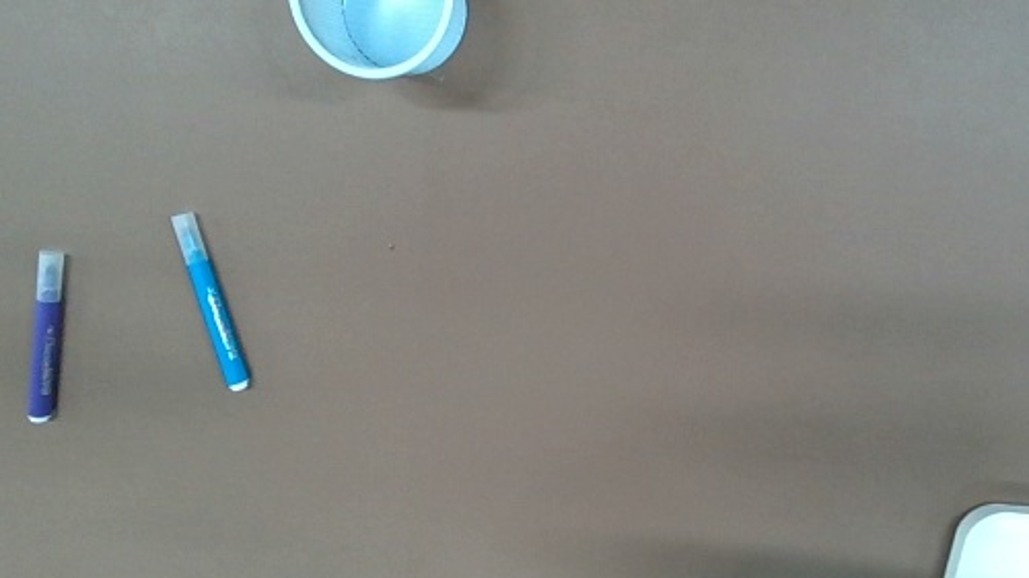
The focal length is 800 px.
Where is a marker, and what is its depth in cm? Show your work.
Position in the image: (202, 276)
Edges: (181, 215), (242, 390)
Span in pixels = √((242 − 181)² + (390 − 215)²) = 185 px
True span ≈ 13.2 cm
Distance from the camera = focal length × true span / span in pixels = 800 × 13.2 / 185 = 57.1 cm
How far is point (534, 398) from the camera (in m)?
0.59
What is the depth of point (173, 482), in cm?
61.5
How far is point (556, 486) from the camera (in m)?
0.61
